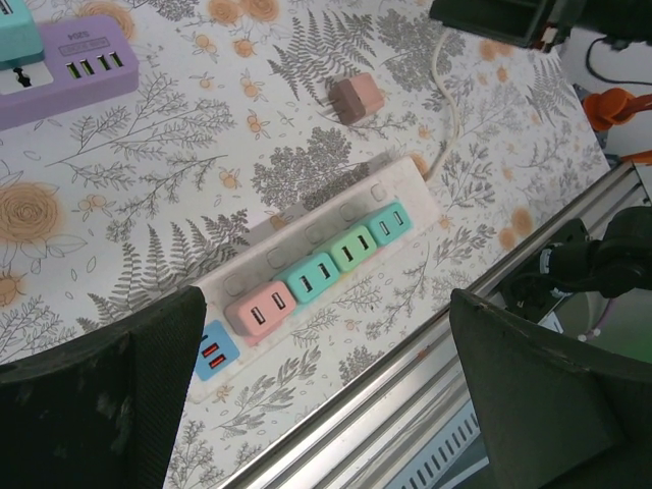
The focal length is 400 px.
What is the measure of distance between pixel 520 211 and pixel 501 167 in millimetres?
63

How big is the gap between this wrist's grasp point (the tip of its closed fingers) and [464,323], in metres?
0.050

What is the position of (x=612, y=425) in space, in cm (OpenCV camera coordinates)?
(4.8, 3.0, 6.5)

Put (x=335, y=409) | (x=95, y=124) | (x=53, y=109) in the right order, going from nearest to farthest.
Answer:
(x=53, y=109) → (x=95, y=124) → (x=335, y=409)

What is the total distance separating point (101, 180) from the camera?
31.2cm

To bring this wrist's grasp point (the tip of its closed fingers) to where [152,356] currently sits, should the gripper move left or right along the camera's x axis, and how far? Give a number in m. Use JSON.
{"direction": "left", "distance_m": 0.046}

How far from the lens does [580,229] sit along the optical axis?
560 millimetres

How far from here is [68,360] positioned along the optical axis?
0.078 m

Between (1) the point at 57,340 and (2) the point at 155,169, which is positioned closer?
(1) the point at 57,340

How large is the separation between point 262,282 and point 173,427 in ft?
0.677

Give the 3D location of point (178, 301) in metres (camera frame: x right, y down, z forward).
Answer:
(-0.045, 0.018, 0.126)

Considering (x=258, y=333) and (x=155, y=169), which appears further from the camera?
(x=155, y=169)

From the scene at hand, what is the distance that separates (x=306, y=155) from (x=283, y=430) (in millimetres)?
255

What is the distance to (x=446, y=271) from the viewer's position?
0.452 meters

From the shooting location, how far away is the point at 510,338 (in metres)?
0.100

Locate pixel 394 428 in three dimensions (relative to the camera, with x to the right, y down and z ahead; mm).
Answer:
(72, 181, 392)

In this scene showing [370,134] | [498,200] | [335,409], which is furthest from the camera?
[498,200]

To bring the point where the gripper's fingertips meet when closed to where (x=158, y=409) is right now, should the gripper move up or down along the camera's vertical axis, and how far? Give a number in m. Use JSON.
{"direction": "down", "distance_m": 0.026}

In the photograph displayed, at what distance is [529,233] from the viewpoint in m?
0.525

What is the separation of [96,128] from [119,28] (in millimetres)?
80

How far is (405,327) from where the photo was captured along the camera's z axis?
0.415 m

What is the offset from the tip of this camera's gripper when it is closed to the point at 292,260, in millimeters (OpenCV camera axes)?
(-26, -6, 190)

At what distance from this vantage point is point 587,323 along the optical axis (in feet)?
1.807

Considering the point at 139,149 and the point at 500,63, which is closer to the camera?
the point at 139,149

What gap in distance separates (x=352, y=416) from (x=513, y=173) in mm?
378

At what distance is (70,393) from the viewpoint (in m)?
0.071

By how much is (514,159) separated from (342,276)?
335 millimetres
